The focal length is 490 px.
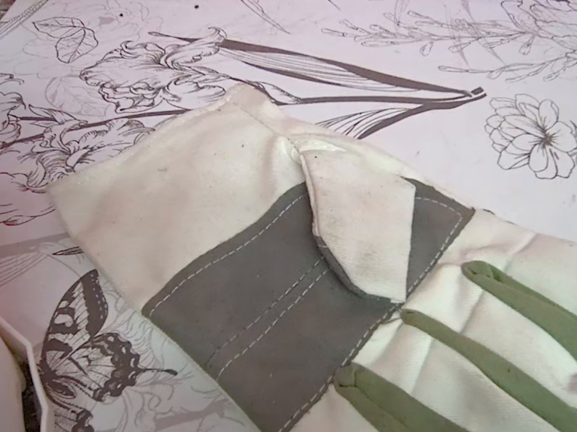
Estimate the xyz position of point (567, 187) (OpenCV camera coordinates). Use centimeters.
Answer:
(14.0, -1.3, 24.2)

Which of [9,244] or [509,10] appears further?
[509,10]

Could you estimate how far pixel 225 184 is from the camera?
24.4 cm

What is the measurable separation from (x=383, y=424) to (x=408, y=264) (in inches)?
2.57

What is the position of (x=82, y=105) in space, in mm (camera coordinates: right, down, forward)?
(-125, -63, 305)

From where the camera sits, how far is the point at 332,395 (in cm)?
17.7

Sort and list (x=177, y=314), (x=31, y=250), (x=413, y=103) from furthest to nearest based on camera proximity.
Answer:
(x=413, y=103) > (x=31, y=250) > (x=177, y=314)

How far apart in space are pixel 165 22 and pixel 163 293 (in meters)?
0.23

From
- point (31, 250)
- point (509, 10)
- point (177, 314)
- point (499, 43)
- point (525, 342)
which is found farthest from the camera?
point (509, 10)

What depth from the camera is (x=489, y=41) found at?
327mm

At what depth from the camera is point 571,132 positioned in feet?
0.87

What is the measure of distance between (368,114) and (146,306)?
159mm

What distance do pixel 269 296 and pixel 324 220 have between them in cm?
4.0

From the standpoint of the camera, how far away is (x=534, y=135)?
267 millimetres

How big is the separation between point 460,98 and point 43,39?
290 mm

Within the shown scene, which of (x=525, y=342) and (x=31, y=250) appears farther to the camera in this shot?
(x=31, y=250)

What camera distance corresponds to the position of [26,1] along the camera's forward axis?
39.6 cm

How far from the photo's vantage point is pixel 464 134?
270 millimetres

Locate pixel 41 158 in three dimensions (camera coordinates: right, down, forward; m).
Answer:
(-0.136, -0.030, 0.276)

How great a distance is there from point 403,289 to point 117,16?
297 millimetres

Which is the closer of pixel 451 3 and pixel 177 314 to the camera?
pixel 177 314

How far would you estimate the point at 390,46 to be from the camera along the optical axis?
0.33 m

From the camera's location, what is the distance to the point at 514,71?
30.3 centimetres
